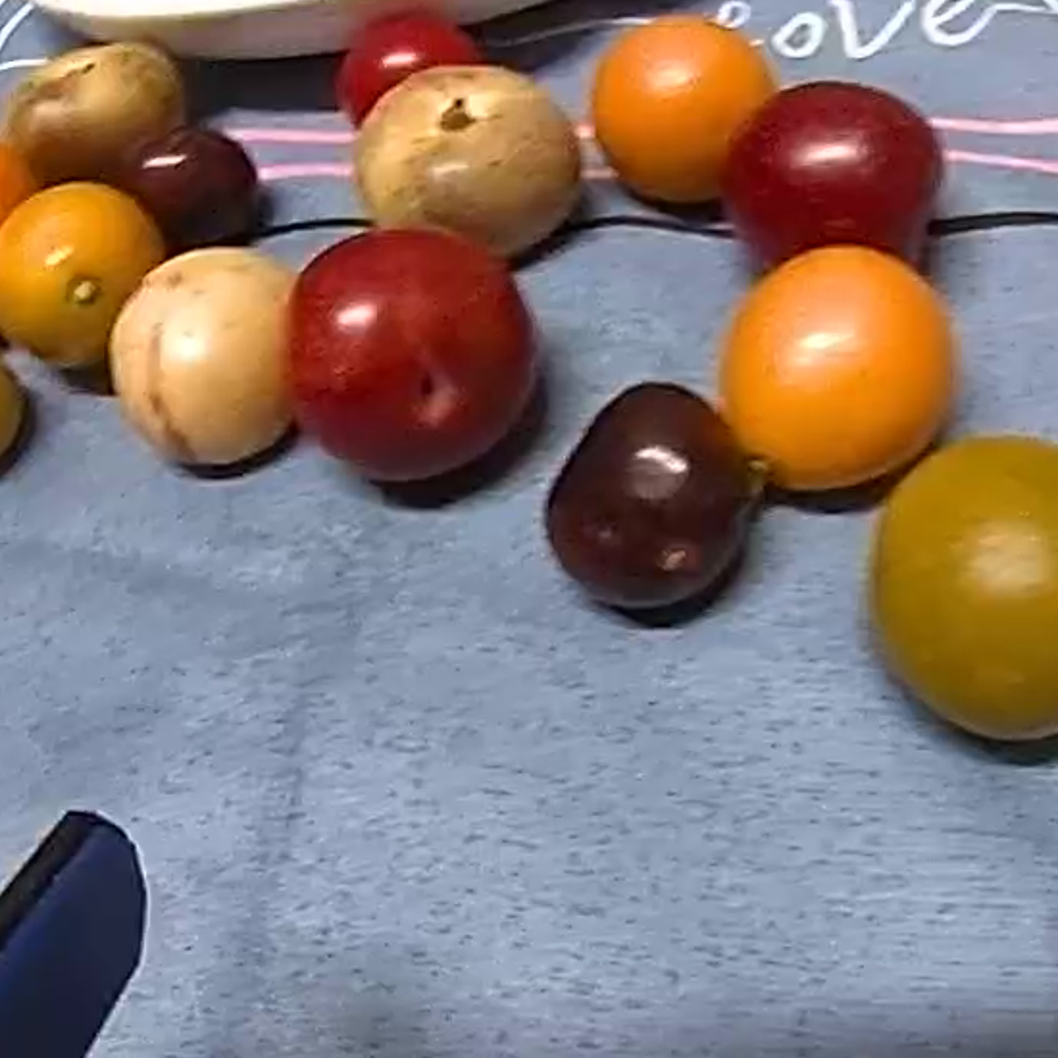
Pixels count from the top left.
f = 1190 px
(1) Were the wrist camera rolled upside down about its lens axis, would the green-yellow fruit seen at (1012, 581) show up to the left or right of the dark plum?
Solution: Left
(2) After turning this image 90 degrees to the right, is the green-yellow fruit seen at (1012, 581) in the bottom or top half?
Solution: Bottom
